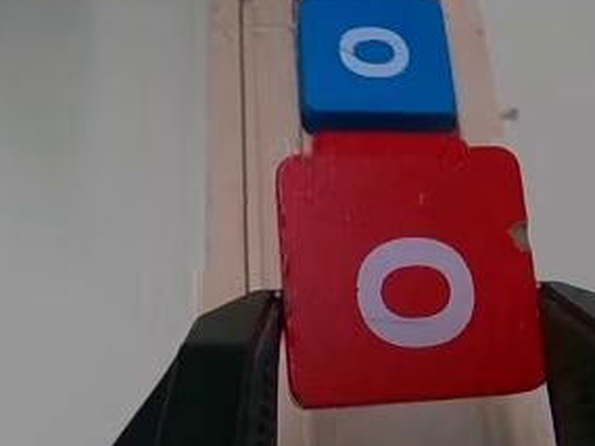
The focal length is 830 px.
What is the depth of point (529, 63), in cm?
19.3
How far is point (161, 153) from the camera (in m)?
0.171
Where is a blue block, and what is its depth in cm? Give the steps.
Position in the image: (374, 65)
Edge pixels: (299, 62), (449, 60)
Size in the image = √((449 - 299)² + (62 - 60)²) = 150 px
Real size ≈ 3.1 cm
Distance = focal length × real size / size in the image = 830 × 3.1 / 150 = 17.2 cm
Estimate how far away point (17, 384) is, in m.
0.148
